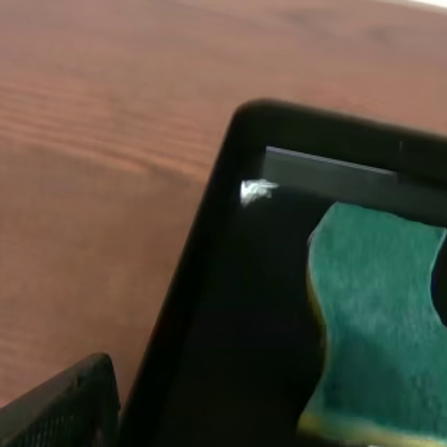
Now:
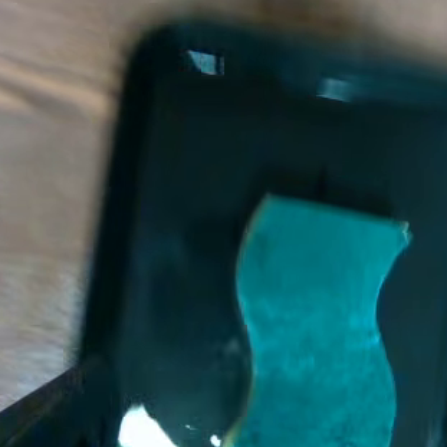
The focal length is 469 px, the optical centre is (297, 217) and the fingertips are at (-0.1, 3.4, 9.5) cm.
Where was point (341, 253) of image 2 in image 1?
[394, 240]
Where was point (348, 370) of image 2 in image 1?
[416, 330]
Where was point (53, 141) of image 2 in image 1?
[167, 194]
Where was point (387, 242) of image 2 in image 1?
[431, 237]
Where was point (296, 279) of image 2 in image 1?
[359, 256]
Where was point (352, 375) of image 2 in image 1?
[421, 335]
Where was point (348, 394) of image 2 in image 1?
[421, 350]
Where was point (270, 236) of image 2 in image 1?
[335, 226]
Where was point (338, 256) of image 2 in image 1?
[392, 243]
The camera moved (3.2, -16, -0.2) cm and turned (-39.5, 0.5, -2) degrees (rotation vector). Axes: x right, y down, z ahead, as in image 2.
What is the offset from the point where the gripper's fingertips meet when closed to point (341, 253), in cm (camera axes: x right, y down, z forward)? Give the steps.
Same point in image 1: (394, 240)
Lens distortion: small
With the camera's turn undone = (394, 240) rotated by (39.5, -0.5, 2) degrees = (418, -127)
Shift in y = -127 - 253 = -380 px
Pixels from centre = -127 - 217 = -344 px
Depth = (focal length × move down - pixels from centre × move ahead) / shift = (469 × (-16) - (-344) × (-0.2)) / (-380) = (-7504 - 68.8) / (-380) = -7572.8 / (-380) = 19.9 cm
Right of the camera = (x - centre x) × depth / focal length = (341 - 297) × 19.9 / 469 = 1.9 cm
Down from the camera = (y - centre y) × depth / focal length = (253 - 217) × 19.9 / 469 = 1.5 cm
From the fingertips = (right, down, depth) - fingertips = (1.9, 1.5, 19.9) - (-0.1, 3.4, 9.5) = (2.0, -1.9, 10.4) cm
If I closed now, would that point be between the fingertips? no
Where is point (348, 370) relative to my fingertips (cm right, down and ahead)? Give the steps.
Same point in image 1: (416, 330)
Lens distortion: small
With the camera's turn undone = (416, 330) rotated by (39.5, -0.5, 2) degrees = (422, -6)
Shift in y = -6 - 370 = -376 px
Pixels from centre = -6 - 217 = -223 px
Depth = (focal length × move down - pixels from centre × move ahead) / shift = (469 × (-16) - (-223) × (-0.2)) / (-376) = (-7504 - 44.6) / (-376) = -7548.6 / (-376) = 20.1 cm
Right of the camera = (x - centre x) × depth / focal length = (348 - 297) × 20.1 / 469 = 2.2 cm
Down from the camera = (y - centre y) × depth / focal length = (370 - 217) × 20.1 / 469 = 6.6 cm
From the fingertips = (right, down, depth) - fingertips = (2.2, 6.6, 20.1) - (-0.1, 3.4, 9.5) = (2.3, 3.2, 10.6) cm
If I closed now, would that point be between the fingertips? no
